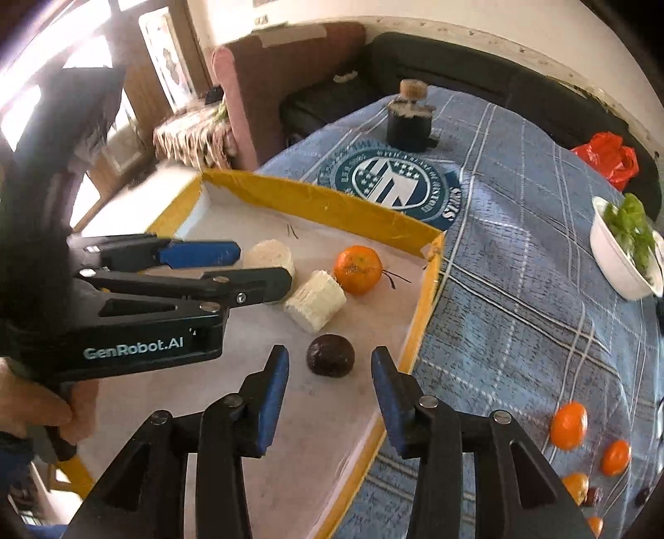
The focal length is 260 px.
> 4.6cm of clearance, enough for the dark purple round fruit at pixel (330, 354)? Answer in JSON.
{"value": true}
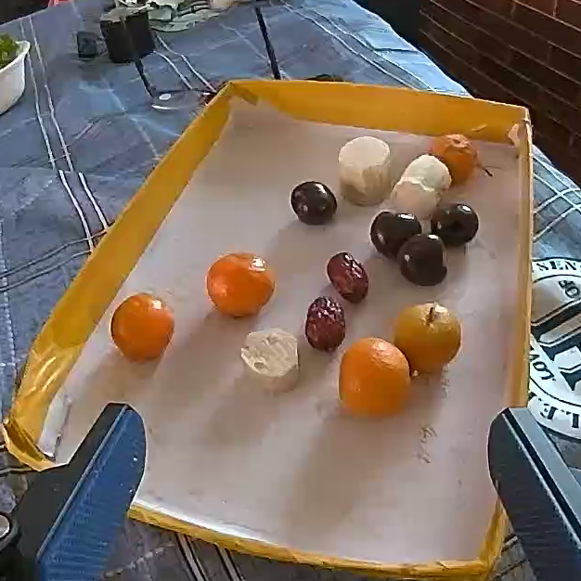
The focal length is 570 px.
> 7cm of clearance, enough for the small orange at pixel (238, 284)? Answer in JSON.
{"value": true}
